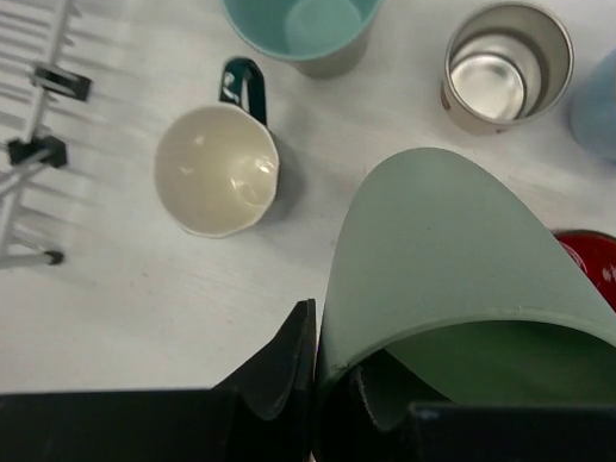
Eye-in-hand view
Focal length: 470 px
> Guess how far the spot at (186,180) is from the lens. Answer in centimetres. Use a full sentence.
From the lens, the spot at (186,180) is about 32.6 centimetres away.
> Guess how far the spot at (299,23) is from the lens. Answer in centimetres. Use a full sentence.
From the lens, the spot at (299,23) is about 37.9 centimetres away.
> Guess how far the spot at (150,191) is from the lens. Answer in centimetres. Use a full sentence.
From the lens, the spot at (150,191) is about 42.0 centimetres away.
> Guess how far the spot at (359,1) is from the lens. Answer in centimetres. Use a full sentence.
From the lens, the spot at (359,1) is about 35.4 centimetres away.
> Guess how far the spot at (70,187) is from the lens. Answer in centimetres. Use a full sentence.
From the lens, the spot at (70,187) is about 43.3 centimetres away.
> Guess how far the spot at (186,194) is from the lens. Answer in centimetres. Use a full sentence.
From the lens, the spot at (186,194) is about 32.2 centimetres away.
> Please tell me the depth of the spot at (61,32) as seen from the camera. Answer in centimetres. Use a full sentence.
Along the camera's viewing axis, the spot at (61,32) is 35.7 centimetres out.
